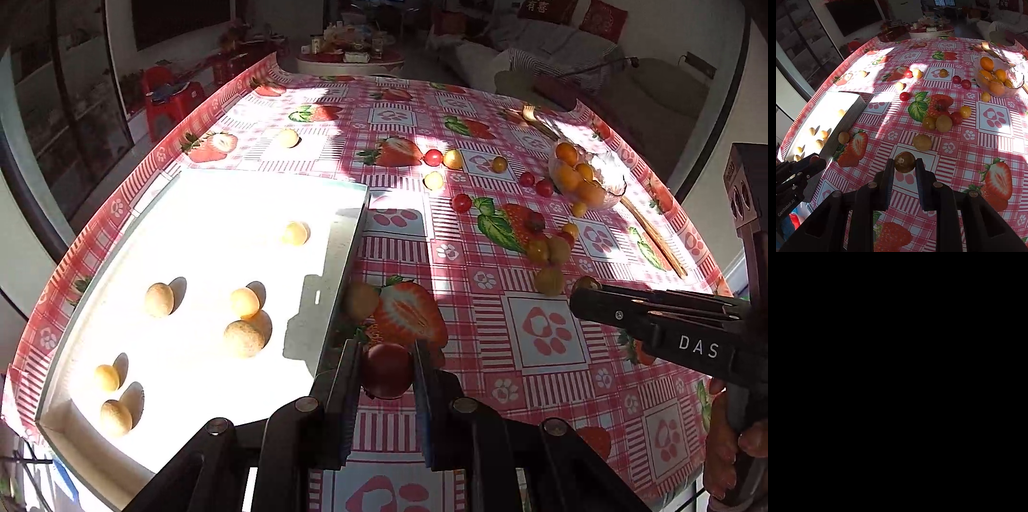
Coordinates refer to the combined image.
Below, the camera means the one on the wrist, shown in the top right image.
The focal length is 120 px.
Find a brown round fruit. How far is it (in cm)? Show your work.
Pixel: (904, 162)
Edge pixels: (905, 151), (905, 173)
Size in the image = 173 - 151 = 22 px
Physical size ≈ 2.3 cm
Distance = focal length * physical size / size in the image = 120 * 2.3 / 22 = 12.5 cm
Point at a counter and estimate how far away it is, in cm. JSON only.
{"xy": [994, 120], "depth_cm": 16.5}
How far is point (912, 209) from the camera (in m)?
0.136
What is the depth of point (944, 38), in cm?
41.9
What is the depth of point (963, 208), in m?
0.064
